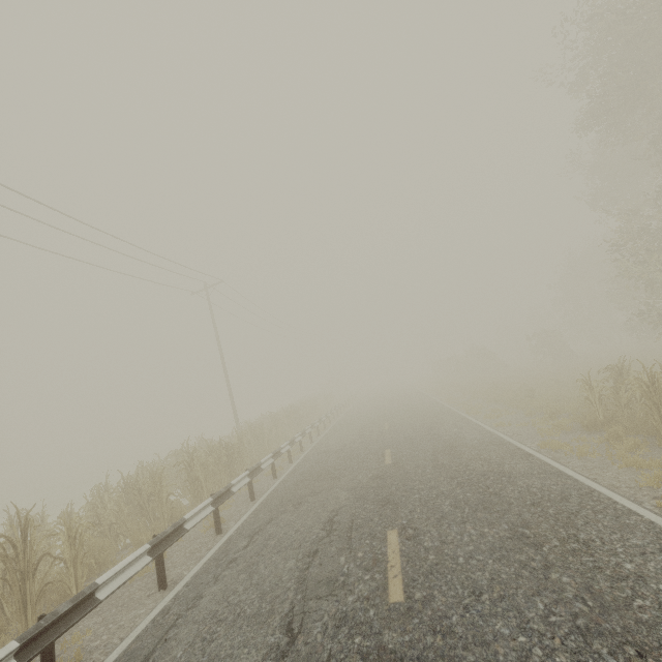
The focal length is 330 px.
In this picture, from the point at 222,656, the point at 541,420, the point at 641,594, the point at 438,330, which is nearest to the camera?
the point at 641,594

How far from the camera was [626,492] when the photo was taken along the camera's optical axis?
5.66m

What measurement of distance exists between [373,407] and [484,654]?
23904 mm

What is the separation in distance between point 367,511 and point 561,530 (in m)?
3.25

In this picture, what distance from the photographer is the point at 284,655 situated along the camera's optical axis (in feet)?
11.3

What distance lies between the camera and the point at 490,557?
4.31 metres

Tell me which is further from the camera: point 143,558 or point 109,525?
point 109,525

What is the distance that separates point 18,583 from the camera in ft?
17.8

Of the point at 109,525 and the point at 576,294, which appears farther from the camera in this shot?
the point at 576,294

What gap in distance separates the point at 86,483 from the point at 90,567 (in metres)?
23.6

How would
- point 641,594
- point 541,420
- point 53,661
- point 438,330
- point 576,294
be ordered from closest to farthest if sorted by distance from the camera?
point 641,594 → point 53,661 → point 541,420 → point 576,294 → point 438,330

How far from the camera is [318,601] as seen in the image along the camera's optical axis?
417 cm

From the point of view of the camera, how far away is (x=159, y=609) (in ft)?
16.3

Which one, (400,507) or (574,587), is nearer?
(574,587)

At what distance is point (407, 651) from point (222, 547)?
4.69 metres

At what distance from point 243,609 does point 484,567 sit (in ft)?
10.4

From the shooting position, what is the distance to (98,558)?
720cm

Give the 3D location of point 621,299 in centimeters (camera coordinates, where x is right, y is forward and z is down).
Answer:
(2022, 2306, -220)

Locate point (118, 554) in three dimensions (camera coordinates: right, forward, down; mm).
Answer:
(-5122, 7977, 5397)

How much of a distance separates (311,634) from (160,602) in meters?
3.02

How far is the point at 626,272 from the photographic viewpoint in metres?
14.8

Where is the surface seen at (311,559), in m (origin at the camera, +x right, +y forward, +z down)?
(-0.30, 5.23, 3.61)
